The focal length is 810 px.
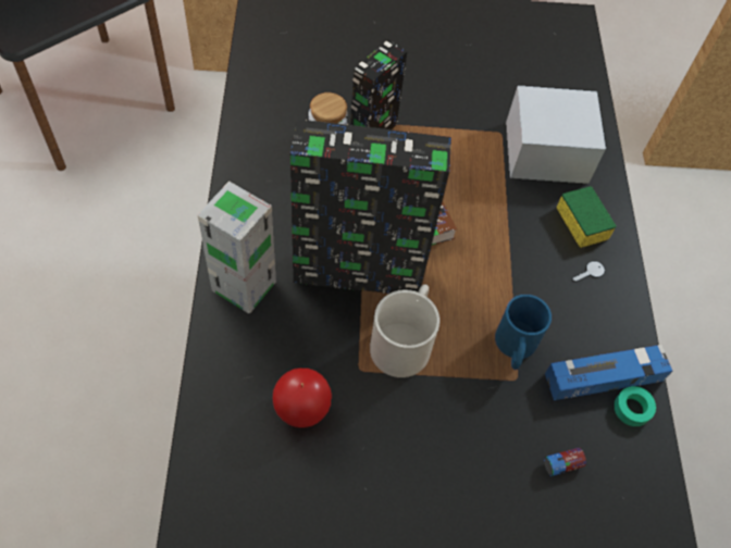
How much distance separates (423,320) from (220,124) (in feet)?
1.693

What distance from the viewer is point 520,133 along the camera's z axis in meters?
1.312

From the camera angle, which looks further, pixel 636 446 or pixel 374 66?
pixel 374 66

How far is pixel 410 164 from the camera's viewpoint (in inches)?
38.41

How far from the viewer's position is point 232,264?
1104 millimetres

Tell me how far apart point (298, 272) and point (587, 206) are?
48.2cm

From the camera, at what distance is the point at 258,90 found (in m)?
1.435

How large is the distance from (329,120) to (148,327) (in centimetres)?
108.9

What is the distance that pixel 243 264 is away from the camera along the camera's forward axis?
108.4 cm

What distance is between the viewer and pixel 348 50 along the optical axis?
4.928 ft

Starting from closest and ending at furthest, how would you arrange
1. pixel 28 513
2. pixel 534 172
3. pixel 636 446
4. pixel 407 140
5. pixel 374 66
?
pixel 407 140 → pixel 636 446 → pixel 374 66 → pixel 534 172 → pixel 28 513

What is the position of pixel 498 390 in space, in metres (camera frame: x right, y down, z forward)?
(0.193, 0.169, 1.164)

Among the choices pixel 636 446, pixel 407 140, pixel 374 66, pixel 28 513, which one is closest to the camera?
pixel 407 140

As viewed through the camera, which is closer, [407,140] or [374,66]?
[407,140]

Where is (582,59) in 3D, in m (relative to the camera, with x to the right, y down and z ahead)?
(0.413, -0.409, 1.531)

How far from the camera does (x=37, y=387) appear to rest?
2.026 meters

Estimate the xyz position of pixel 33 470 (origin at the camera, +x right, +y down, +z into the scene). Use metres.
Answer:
(-0.789, 0.466, 1.919)

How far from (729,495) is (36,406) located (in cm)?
173.3

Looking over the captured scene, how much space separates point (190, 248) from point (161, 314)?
220mm

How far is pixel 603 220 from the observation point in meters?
1.289

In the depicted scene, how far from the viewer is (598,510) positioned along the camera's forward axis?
1.082 m

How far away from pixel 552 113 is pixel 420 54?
30.9cm
